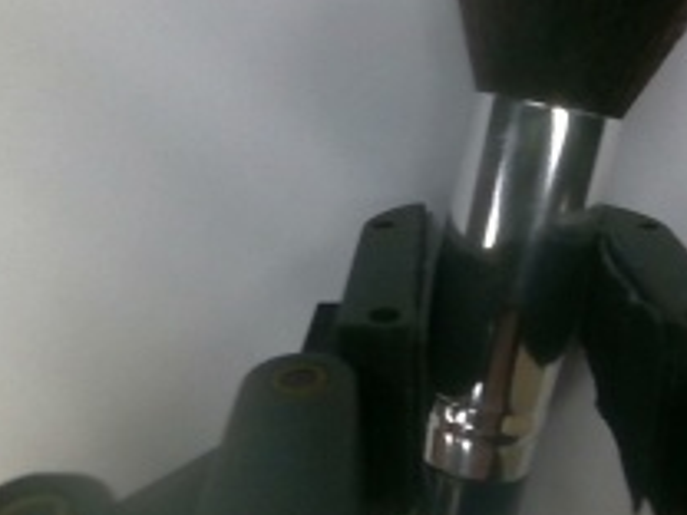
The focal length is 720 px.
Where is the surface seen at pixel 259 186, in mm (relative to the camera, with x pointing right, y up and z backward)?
(-12, 11, -111)

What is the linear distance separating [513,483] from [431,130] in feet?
0.165

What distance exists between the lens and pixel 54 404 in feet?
0.407

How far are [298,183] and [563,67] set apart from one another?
1.90 inches

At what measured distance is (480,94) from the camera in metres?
0.079

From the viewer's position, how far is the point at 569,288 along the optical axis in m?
0.079

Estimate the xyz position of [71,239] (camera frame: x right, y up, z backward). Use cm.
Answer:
(-4.1, 0.3, -11.8)

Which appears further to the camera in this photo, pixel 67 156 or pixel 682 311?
pixel 67 156

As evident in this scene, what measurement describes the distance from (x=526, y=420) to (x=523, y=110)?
0.036m

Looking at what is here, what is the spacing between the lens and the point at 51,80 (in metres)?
0.113

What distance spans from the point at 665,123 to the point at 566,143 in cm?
3.4

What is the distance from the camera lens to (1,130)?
116mm

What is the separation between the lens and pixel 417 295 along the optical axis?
75 millimetres

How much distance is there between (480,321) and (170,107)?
0.059 m

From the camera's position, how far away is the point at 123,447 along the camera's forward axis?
0.123 metres

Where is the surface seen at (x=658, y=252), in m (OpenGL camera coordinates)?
(0.035, 0.000, -0.076)

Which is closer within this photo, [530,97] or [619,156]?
[530,97]

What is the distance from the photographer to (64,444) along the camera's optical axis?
12.5 centimetres

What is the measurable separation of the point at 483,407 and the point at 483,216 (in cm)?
2.2

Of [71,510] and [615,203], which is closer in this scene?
[71,510]

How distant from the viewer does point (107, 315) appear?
0.391ft
